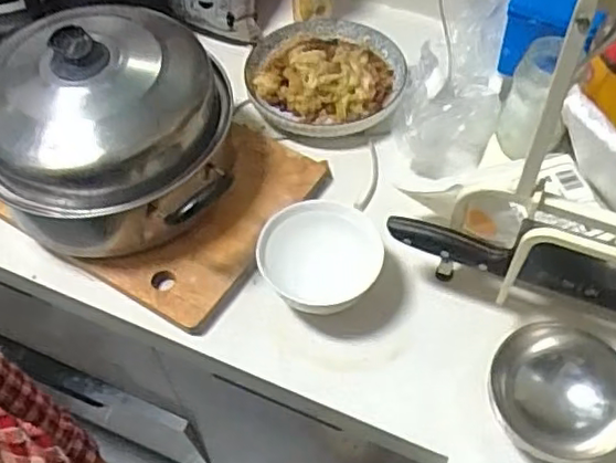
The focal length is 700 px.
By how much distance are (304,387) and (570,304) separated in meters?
0.28

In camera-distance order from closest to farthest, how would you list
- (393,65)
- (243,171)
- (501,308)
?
1. (501,308)
2. (243,171)
3. (393,65)

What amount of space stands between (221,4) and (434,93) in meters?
0.30

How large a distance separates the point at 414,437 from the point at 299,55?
1.680 ft

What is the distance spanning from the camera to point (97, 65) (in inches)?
26.26

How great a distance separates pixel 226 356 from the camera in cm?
68.2

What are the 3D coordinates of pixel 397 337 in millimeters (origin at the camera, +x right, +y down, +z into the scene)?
(90, 105, 688)

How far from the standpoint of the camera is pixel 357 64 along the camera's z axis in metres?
0.88

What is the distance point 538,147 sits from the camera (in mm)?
550

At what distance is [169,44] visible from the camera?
731mm

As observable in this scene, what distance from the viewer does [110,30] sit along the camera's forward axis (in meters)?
0.72

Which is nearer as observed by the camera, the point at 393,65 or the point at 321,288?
the point at 321,288

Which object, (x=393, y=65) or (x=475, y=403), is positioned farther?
(x=393, y=65)

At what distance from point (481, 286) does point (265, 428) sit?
2.305 feet

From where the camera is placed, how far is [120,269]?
0.73m

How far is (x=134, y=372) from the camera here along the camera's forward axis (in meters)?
1.04

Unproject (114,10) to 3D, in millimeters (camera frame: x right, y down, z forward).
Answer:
(-195, -222, 710)

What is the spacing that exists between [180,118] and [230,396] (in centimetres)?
75.4

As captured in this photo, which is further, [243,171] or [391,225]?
[243,171]

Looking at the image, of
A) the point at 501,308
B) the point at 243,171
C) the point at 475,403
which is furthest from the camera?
the point at 243,171

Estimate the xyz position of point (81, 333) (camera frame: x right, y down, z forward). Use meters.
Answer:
(-0.339, 0.152, 1.041)

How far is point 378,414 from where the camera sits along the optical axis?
2.086ft

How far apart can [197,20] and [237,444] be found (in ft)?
2.53
